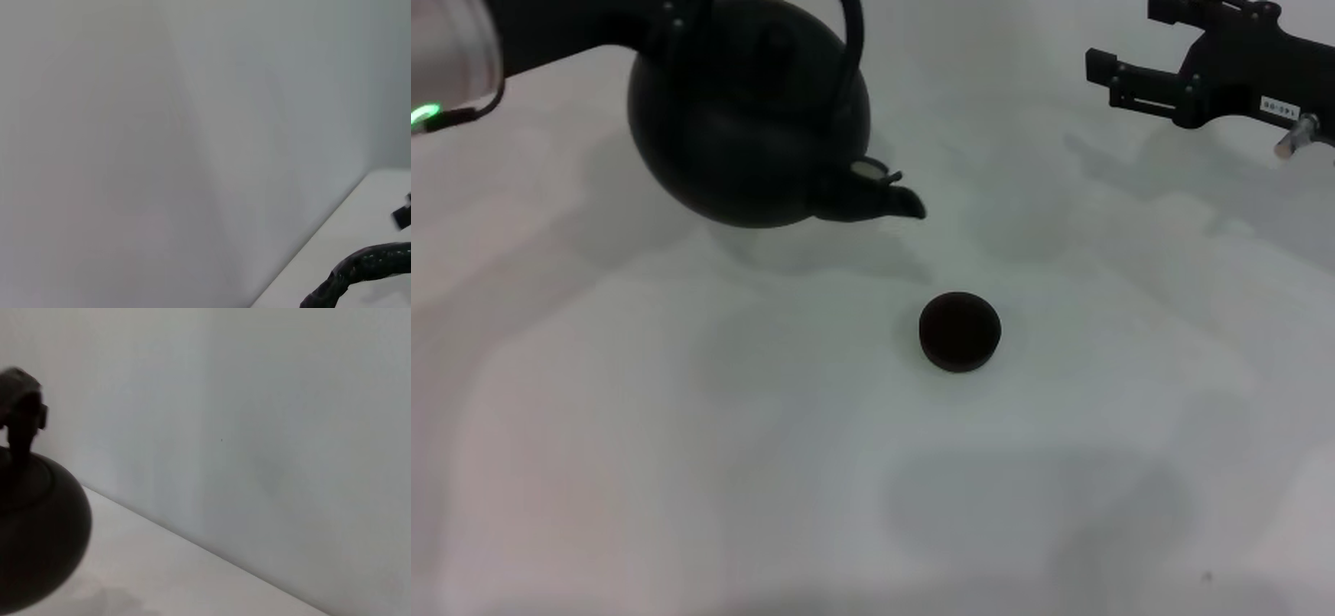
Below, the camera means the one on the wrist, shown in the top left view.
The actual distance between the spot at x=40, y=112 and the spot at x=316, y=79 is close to 433 mm.
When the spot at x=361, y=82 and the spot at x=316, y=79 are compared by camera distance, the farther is the spot at x=361, y=82.
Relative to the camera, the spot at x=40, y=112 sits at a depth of 310 mm.
